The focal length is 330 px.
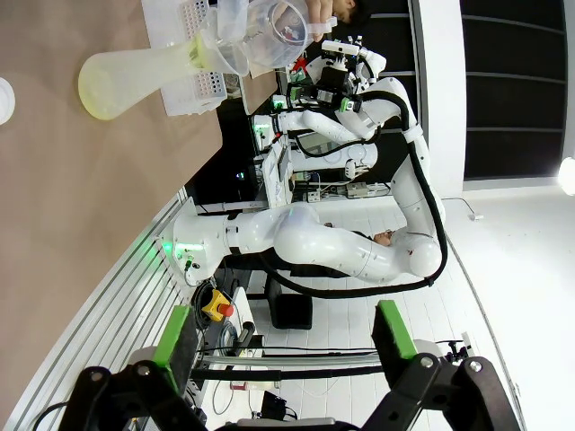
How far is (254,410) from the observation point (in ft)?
3.761

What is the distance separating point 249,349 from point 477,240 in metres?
3.473

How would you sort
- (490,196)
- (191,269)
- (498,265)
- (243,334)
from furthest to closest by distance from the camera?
1. (490,196)
2. (498,265)
3. (243,334)
4. (191,269)

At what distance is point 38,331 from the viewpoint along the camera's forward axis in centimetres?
26.7

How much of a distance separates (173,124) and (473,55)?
4.759 metres

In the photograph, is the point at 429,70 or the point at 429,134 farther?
the point at 429,134

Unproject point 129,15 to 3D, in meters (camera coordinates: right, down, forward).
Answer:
(-0.284, -0.373, 0.457)

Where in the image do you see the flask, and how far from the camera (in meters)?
[136, 75], 0.363 meters

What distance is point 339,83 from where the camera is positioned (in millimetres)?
632

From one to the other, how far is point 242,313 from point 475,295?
2607 mm

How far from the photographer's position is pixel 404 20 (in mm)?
3788

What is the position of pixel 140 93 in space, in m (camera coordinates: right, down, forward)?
(-0.198, -0.173, 0.388)

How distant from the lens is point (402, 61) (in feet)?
13.437

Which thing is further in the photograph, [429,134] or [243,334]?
[429,134]

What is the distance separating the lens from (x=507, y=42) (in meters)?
3.502

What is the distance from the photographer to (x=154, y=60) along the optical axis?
360 millimetres

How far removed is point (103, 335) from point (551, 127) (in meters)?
6.201

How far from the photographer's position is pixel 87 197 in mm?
381
